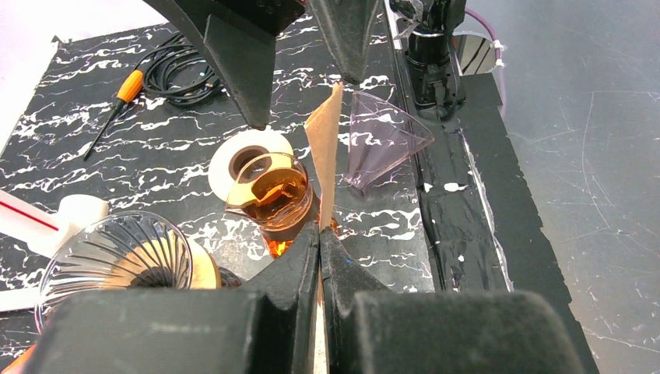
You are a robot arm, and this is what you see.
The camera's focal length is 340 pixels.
By my estimate, the surface at (x=156, y=153) is 0.529 meters from the camera.
The surface at (x=631, y=66) sits 0.454 meters from the camera.
The distance from the surface at (x=637, y=180) to the surface at (x=563, y=46) is 0.230 meters.
The camera's distance to the surface at (x=563, y=46) comes out to 0.491 meters.
The surface at (x=637, y=180) sits 0.379 meters from the camera.
The estimated depth of the surface at (x=557, y=130) from the camera is 0.426 meters.
The surface at (x=410, y=65) appears at a camera distance of 0.505 meters.
In this image, the depth of the surface at (x=241, y=154) is roughly 0.465 meters.
